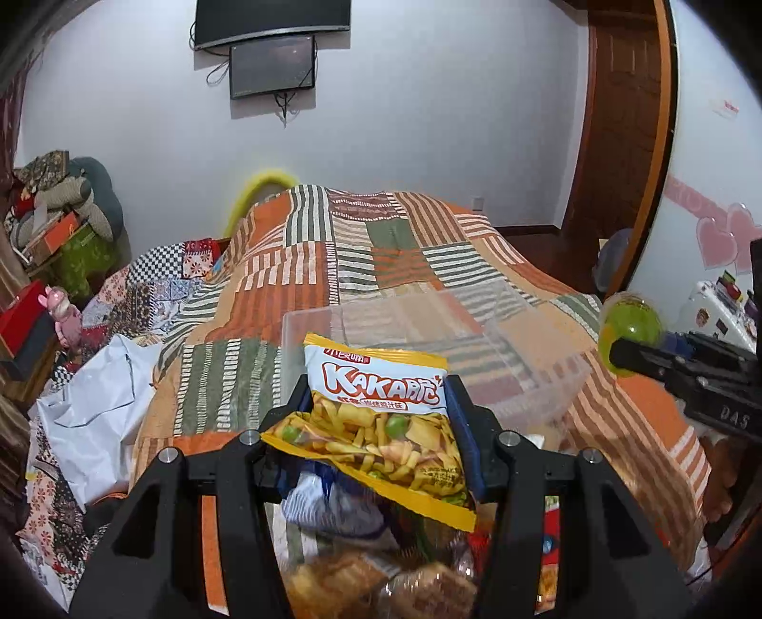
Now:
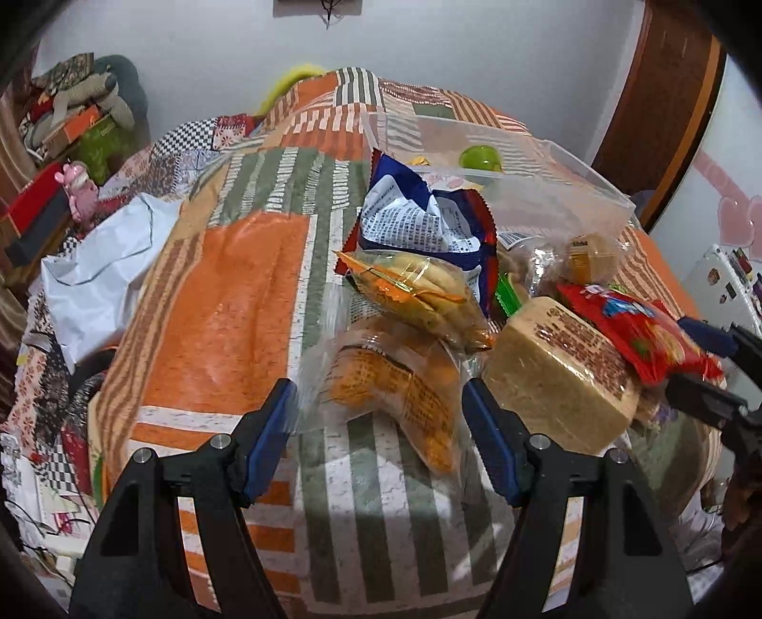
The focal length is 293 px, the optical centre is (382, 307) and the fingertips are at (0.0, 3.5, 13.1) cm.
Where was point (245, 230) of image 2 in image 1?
[203, 448]
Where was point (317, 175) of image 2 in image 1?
[258, 382]
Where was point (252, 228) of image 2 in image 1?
[208, 448]
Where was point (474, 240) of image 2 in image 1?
[378, 516]
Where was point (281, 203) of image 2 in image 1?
[229, 422]
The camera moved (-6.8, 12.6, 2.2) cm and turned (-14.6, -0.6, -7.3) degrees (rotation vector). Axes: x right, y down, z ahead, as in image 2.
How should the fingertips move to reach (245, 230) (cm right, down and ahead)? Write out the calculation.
Match in image 1: (203, 448)
Lens distortion: too large to triangulate
Estimated depth ≈ 23.5 cm
Right of the camera ≈ -12.1 cm
Down from the camera ≈ -6.9 cm
From the fingertips = (right, down, depth) − fingertips = (-12.1, -6.9, 23.5) − (0.0, 3.5, 13.1) = (-12.1, -10.4, 10.4) cm
Would the fingertips close on that exact spot? no
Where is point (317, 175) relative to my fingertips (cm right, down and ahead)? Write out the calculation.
Match in image 1: (258, 382)
Lens distortion: too large to triangulate
Estimated depth ≈ 28.1 cm
Right of the camera ≈ -6.8 cm
Down from the camera ≈ -13.9 cm
From the fingertips = (right, down, depth) − fingertips = (-6.8, -13.9, 28.1) − (0.0, 3.5, 13.1) = (-6.8, -17.4, 15.0) cm
Would the fingertips close on that exact spot? no
